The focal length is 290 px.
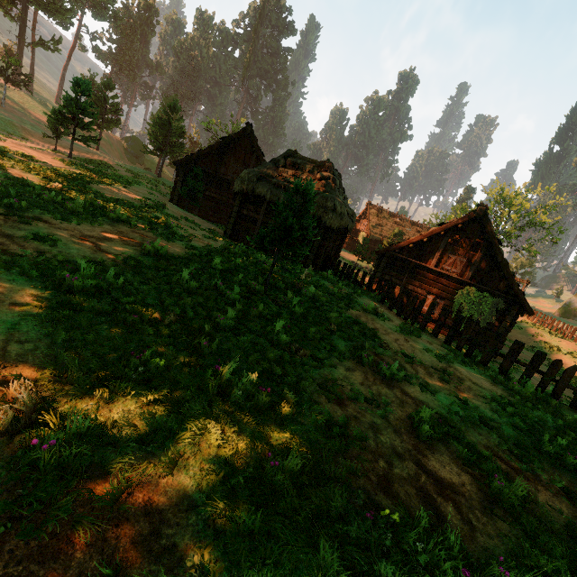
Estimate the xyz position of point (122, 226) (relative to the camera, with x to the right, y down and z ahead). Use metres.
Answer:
(-5.92, -2.20, 10.27)

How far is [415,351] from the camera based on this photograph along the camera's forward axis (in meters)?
8.91

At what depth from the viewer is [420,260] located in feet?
62.2

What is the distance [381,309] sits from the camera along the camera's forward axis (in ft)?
39.0

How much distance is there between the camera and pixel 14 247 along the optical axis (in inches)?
234

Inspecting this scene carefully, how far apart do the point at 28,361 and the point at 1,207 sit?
6.87 m

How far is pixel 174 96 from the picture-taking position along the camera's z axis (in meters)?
49.2

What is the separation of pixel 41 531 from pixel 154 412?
1.42 m

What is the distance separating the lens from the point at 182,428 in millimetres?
3365

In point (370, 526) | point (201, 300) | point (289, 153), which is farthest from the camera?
point (289, 153)

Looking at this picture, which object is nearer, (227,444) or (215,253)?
(227,444)

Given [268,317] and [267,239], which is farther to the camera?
[267,239]

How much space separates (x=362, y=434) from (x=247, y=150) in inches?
919

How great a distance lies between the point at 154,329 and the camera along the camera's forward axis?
4.99 metres

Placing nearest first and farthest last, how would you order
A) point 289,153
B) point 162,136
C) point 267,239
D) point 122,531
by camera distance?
point 122,531 → point 267,239 → point 289,153 → point 162,136

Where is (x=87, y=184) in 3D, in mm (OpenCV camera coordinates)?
(-9855, -5093, 14109)

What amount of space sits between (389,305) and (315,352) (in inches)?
332

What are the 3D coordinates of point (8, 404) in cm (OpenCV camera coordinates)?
(-275, 114, 284)

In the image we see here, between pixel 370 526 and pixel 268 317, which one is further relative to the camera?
pixel 268 317

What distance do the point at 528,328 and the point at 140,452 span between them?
35.2 metres

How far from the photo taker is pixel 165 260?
28.9 ft

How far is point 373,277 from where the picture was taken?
49.2ft

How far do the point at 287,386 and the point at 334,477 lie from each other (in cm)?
158
